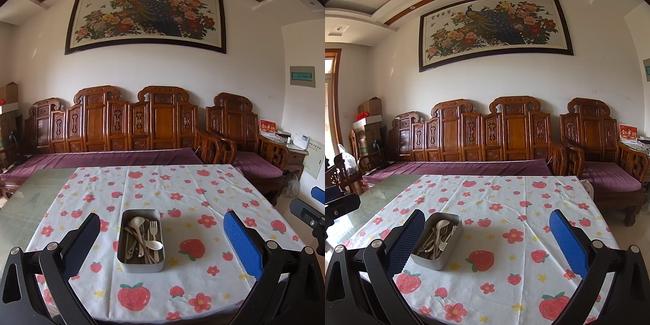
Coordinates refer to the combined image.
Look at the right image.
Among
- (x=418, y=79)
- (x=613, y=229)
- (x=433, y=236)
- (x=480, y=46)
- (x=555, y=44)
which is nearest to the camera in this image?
(x=433, y=236)

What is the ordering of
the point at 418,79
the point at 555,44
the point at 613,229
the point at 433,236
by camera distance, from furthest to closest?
the point at 418,79 > the point at 555,44 > the point at 613,229 > the point at 433,236

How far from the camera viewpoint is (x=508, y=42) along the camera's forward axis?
1.272 meters

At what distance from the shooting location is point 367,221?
0.531 metres

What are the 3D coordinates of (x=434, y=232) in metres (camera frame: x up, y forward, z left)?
(-0.247, 0.490, 0.193)

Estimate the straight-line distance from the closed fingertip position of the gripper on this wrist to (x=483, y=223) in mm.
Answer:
452

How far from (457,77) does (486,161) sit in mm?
1015

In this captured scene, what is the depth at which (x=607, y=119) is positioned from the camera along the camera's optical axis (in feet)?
4.012

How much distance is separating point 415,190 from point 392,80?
6.222ft

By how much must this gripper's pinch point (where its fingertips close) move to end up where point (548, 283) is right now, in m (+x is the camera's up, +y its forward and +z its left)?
(-0.260, 0.145, -0.154)

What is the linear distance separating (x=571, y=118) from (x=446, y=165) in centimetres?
135.5

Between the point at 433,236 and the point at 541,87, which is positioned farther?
the point at 541,87

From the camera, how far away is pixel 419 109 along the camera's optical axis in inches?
69.00

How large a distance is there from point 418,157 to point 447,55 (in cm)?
130.0

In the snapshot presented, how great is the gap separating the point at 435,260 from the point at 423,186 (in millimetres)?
611

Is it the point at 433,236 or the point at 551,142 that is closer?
the point at 433,236

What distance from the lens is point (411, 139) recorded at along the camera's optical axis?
1812 mm

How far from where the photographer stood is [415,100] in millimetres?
1730

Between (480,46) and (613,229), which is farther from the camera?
(480,46)

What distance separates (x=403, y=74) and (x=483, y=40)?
1164mm

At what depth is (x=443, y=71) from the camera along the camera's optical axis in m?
1.542

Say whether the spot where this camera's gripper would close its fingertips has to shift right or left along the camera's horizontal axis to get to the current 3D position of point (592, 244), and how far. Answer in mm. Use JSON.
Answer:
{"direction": "right", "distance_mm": 59}

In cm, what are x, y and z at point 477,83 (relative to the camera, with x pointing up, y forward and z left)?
(86.3, 151.5, 10.1)

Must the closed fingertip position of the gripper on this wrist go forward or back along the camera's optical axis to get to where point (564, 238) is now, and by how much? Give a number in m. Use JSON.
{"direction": "back", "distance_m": 0.043}

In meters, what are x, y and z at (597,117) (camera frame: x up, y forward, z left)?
(0.483, 1.259, -1.139)

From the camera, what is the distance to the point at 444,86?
1.600 meters

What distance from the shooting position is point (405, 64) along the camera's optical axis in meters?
1.597
